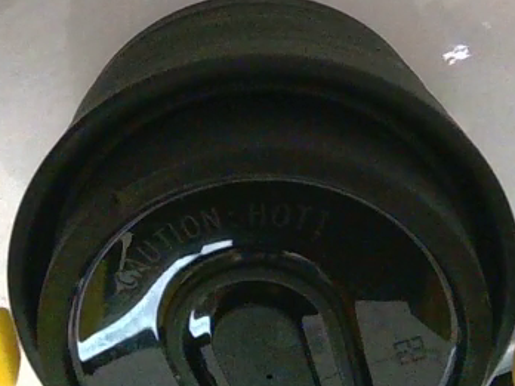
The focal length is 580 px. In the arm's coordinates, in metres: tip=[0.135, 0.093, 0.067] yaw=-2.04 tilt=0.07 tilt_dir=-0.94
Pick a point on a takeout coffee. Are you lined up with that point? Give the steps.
Takeout coffee: pixel (262, 263)
Spot straight below the gripper: (267, 337)
Error right in the image ≈ -0.001 m
Error up in the image ≈ 0.016 m
Image right, in the arm's axes = (cos(yaw), sin(yaw)) = (cos(-2.04), sin(-2.04)) = (-0.452, -0.892)
Image up, in the arm's axes = (-sin(yaw), cos(yaw)) = (0.892, -0.452)
Move = error right × image right + error up × image up = -0.001 × (-0.452, -0.892) + 0.016 × (0.892, -0.452) = (0.015, -0.006) m
Target = tip + move = (0.135, 0.093) + (0.015, -0.006) = (0.150, 0.087) m
Length of the move = √(0.015² + (-0.006)²) = 0.016 m
Lined up (within 0.02 m)? 0.016 < 0.02, so yes
